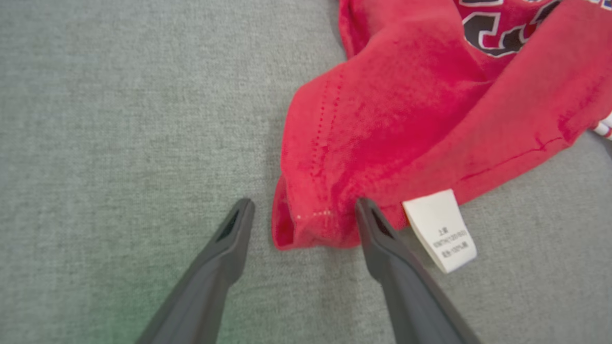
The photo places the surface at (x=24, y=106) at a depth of 0.082 m.
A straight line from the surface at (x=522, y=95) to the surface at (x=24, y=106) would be 0.214 m long.
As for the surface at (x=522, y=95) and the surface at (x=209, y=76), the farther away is the surface at (x=522, y=95).
